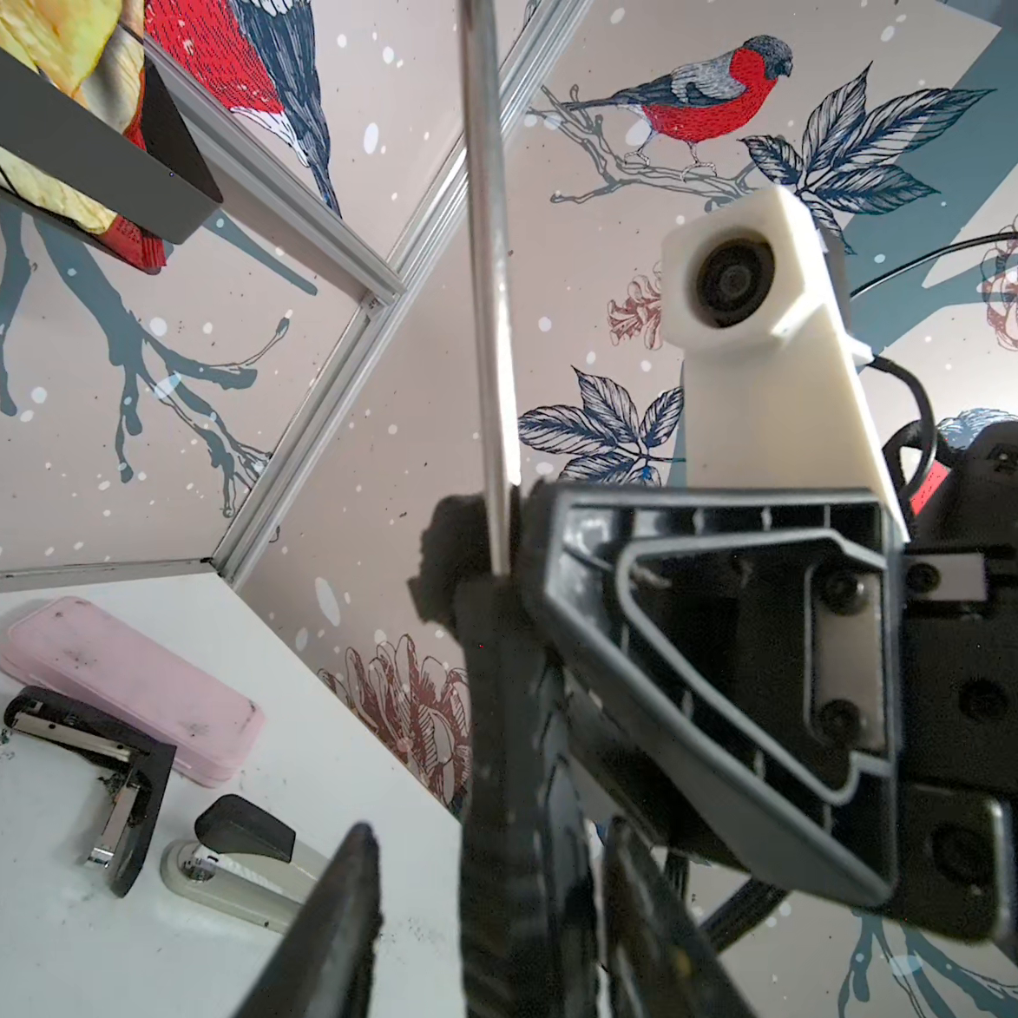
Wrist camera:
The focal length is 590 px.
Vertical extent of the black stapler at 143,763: 30 mm
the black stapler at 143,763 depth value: 427 mm
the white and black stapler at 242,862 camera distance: 401 mm
